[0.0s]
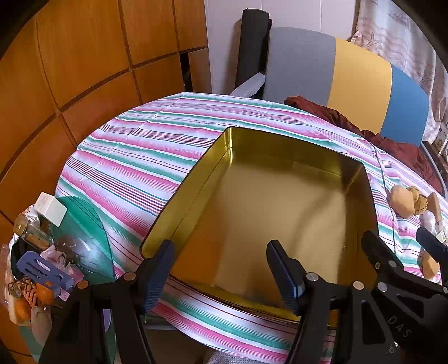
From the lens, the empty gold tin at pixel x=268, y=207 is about 25.1 centimetres away.
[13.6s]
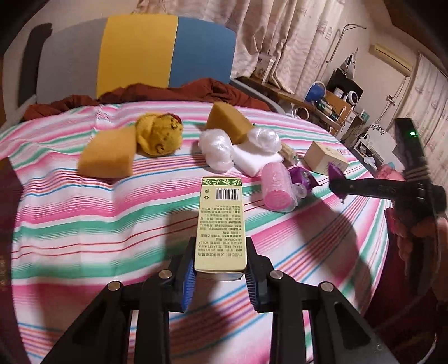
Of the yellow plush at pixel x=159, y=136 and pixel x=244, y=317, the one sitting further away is the yellow plush at pixel x=159, y=136.
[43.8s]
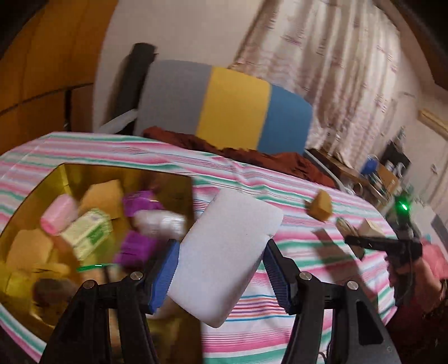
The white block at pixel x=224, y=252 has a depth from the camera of 11.1 centimetres.
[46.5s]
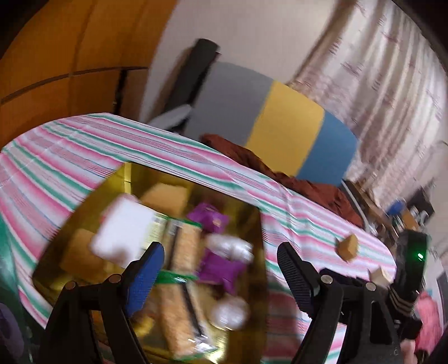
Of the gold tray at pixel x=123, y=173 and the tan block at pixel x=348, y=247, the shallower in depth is the gold tray.
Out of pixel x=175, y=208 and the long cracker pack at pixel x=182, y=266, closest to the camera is the long cracker pack at pixel x=182, y=266.
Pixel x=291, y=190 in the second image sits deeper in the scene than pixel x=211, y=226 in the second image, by 9.6 centimetres.
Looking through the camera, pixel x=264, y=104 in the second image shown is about 66.4 centimetres away.
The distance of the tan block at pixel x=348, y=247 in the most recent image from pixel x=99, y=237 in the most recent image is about 54.4 centimetres.
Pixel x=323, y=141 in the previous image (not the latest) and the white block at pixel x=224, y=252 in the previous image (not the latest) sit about 152.4 centimetres from each other.
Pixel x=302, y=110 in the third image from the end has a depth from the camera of 109.7 centimetres.
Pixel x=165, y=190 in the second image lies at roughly 17.9 centimetres from the camera.
